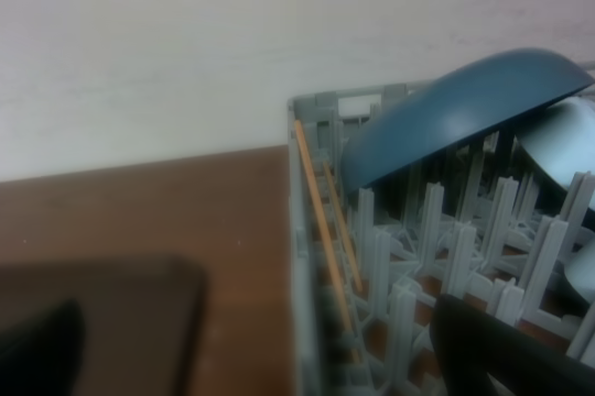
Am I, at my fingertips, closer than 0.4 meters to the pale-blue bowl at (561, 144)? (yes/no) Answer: Yes.
